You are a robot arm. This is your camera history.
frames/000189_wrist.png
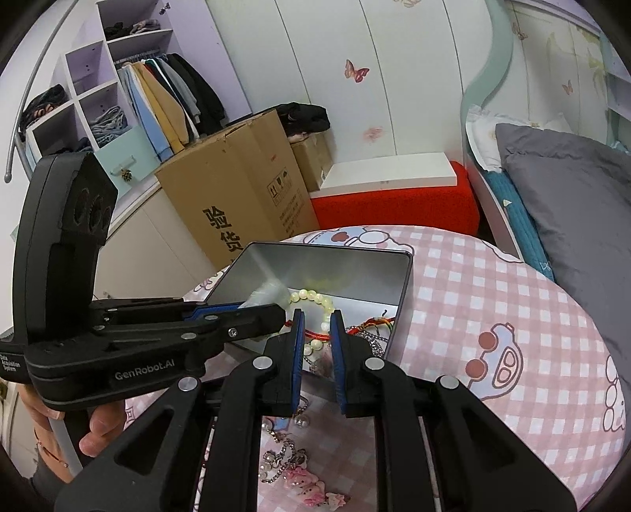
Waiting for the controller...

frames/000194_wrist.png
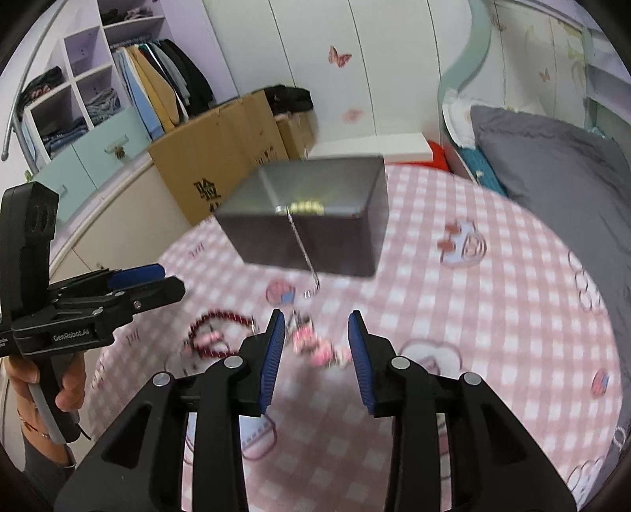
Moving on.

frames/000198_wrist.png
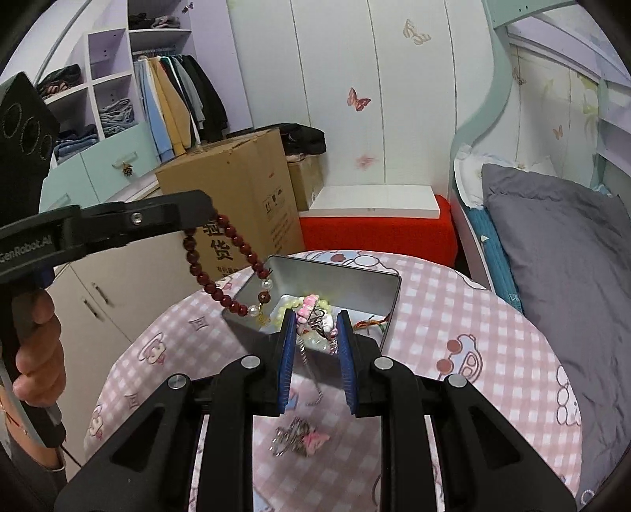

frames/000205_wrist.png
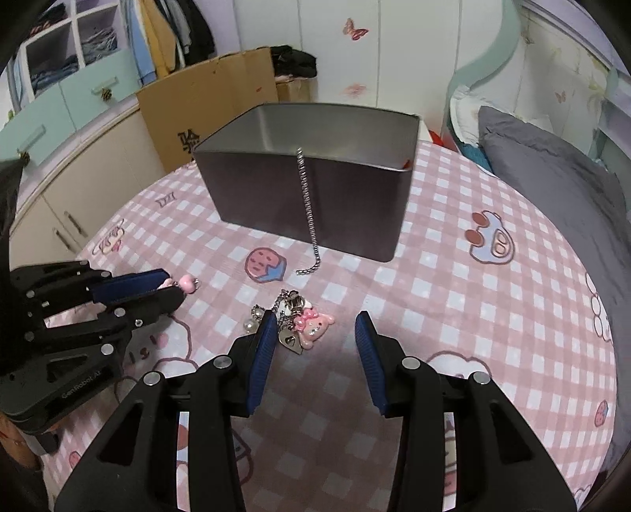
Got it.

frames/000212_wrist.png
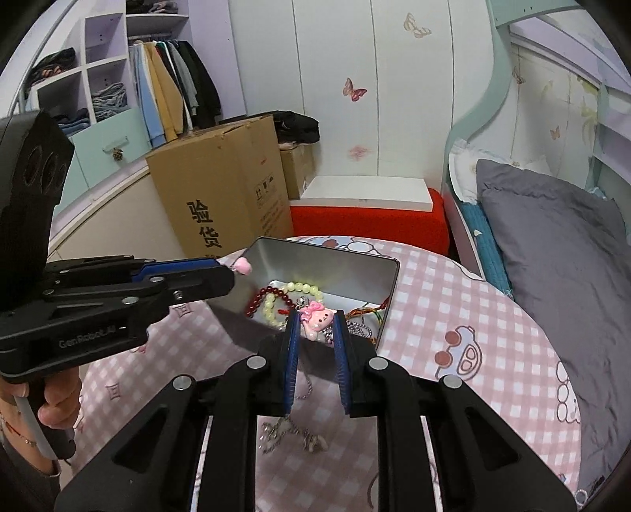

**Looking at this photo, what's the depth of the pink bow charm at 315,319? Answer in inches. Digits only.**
5.1

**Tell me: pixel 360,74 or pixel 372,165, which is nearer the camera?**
pixel 360,74

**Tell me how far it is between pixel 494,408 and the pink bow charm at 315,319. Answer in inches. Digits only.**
7.0

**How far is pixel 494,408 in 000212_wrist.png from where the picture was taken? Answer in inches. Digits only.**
5.3

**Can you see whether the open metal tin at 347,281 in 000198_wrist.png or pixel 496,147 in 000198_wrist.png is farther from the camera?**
pixel 496,147 in 000198_wrist.png

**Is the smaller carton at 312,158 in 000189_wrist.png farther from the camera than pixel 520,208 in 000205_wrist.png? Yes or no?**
yes

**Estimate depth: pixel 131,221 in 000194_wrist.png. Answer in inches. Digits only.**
29.4

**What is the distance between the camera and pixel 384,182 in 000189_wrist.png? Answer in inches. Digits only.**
39.0

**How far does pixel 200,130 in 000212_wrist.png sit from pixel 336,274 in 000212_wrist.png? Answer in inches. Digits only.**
46.7

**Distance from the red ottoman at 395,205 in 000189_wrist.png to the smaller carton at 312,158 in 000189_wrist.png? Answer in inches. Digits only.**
16.6

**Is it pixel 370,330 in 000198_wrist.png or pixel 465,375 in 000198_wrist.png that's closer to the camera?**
pixel 465,375 in 000198_wrist.png

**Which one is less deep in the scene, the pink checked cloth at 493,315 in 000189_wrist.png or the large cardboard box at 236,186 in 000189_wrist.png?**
pink checked cloth

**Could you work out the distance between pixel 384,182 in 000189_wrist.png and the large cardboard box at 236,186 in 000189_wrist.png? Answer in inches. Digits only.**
24.4

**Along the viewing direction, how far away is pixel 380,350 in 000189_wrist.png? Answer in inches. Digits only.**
6.5

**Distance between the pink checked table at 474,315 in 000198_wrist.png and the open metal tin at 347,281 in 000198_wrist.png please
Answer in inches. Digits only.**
6.0

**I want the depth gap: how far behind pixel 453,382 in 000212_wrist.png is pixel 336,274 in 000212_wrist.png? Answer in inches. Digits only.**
6.8

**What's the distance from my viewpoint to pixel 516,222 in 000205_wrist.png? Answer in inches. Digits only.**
6.5

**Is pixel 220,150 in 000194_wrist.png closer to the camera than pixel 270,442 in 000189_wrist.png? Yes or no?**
no

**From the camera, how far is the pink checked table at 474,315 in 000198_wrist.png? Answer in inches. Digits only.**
8.9

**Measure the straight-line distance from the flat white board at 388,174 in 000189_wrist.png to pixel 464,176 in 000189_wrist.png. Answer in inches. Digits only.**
14.6

